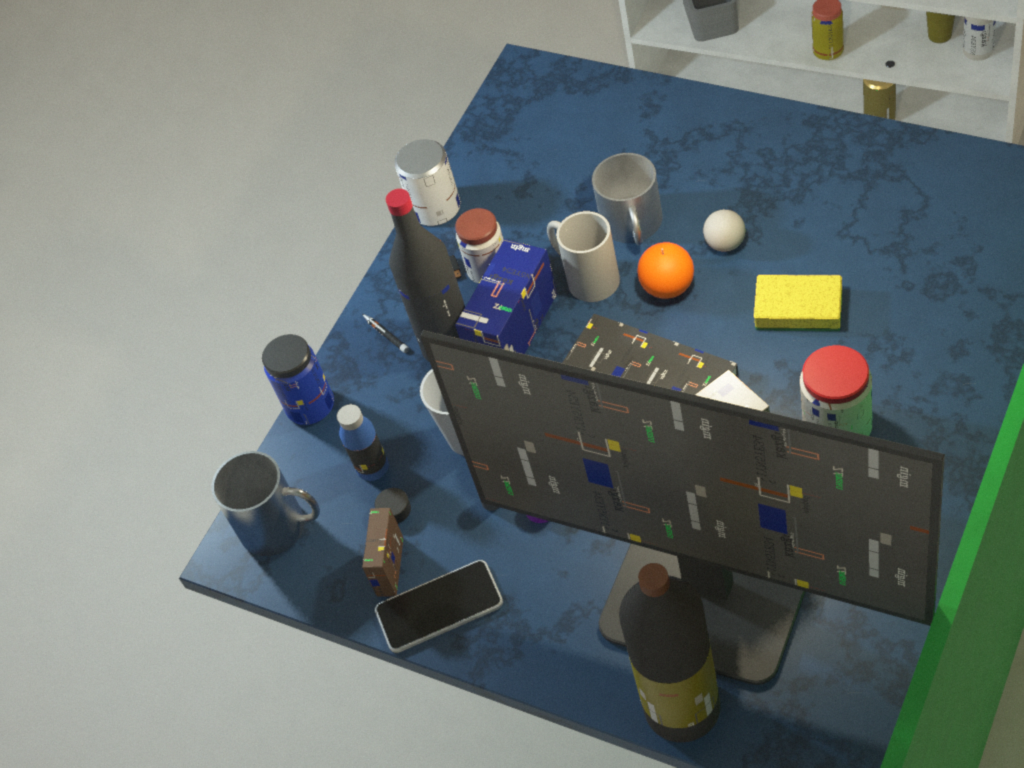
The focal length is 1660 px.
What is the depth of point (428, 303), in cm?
214.2
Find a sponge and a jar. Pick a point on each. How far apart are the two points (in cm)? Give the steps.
Sponge: pixel (798, 303), depth ≈ 217.2 cm
Jar: pixel (478, 240), depth ≈ 224.3 cm
Offset across the image ≈ 42.8 cm
Depth offset = 224.3 - 217.2 = 7.1 cm
Distance = √(offset across the image² + depth offset²) = √(42.8² + 7.1²) = 43.4 cm
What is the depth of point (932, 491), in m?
1.578
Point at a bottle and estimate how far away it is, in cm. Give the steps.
Pixel: (422, 272)
Edge pixels: (395, 281), (450, 261)
Apparent span = √((450 - 395)² + (281 - 261)²) = 59 px
True span ≈ 7.5 cm
Distance = focal length · true span / apparent span = 1660 · 7.5 / 59 = 211.0 cm
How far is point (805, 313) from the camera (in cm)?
216.0
